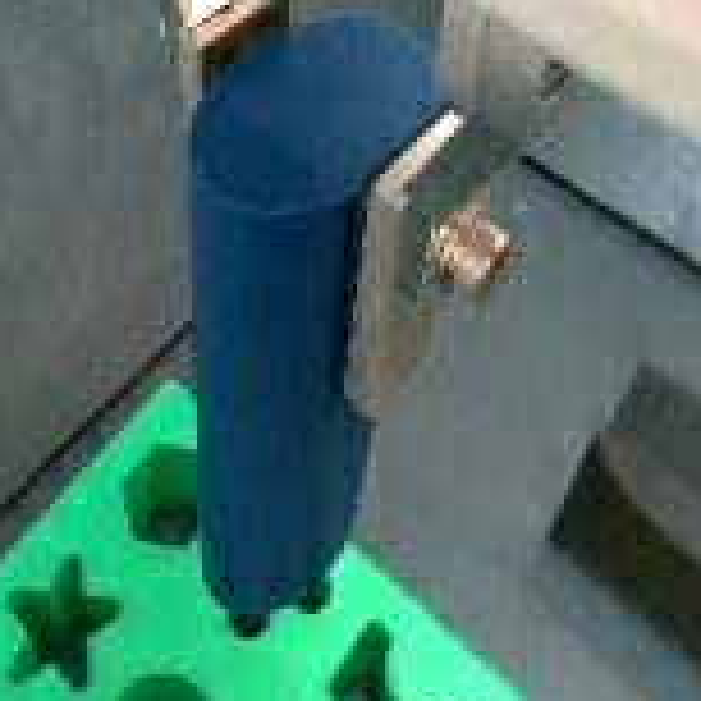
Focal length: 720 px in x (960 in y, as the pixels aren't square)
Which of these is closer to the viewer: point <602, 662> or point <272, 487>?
Point <272, 487>.
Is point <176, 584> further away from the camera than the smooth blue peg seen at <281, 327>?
Yes.
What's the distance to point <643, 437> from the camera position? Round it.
46 cm.
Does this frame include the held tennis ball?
No.
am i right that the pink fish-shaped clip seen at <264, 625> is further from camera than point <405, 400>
I can't tell, because I don't see any pink fish-shaped clip.
